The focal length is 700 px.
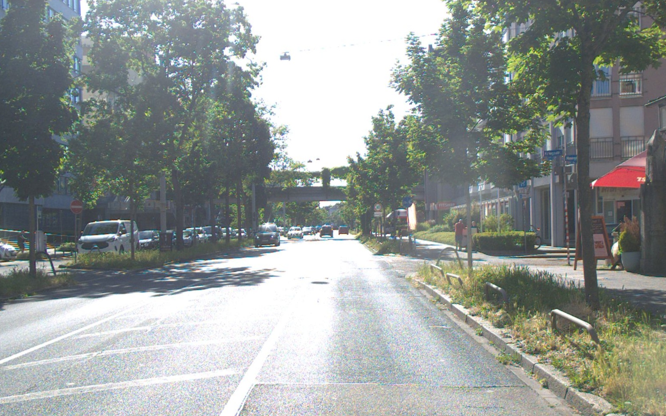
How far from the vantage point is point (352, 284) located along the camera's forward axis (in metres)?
18.1

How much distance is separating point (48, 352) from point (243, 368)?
113 inches

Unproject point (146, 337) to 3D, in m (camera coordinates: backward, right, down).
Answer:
(-9.74, -2.57, 1.71)

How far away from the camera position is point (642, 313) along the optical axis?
861 cm

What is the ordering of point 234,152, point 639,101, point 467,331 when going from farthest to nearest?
point 234,152
point 639,101
point 467,331

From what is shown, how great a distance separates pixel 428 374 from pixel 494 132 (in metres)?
10.2

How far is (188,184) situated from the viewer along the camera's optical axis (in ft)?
150

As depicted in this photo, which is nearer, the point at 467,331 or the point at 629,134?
the point at 467,331

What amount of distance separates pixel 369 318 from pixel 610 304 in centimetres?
408

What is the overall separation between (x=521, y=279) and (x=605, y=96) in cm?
2337

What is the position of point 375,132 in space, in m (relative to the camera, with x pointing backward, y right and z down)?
(-40.54, 2.43, -4.14)

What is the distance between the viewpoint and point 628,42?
29.4 feet

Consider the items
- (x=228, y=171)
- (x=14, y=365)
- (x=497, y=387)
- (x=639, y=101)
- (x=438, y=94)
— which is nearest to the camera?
(x=497, y=387)

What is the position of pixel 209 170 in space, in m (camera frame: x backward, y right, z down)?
(-44.69, -7.81, -2.27)

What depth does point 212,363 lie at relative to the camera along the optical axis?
26.3ft

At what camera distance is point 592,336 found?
770cm

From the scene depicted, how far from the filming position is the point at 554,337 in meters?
7.95

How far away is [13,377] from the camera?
741 cm

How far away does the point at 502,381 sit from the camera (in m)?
7.07

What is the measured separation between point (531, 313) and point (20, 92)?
15.6m

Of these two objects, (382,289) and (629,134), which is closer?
(382,289)

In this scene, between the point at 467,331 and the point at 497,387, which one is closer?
the point at 497,387

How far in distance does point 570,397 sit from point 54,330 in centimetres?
817
